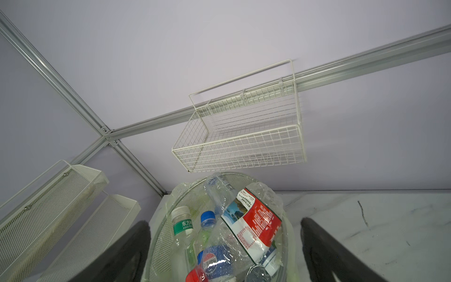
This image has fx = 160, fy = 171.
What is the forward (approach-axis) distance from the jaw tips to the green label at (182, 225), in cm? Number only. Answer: 15.5
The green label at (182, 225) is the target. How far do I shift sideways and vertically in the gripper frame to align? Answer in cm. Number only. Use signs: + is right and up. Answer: (-8.6, -21.2)
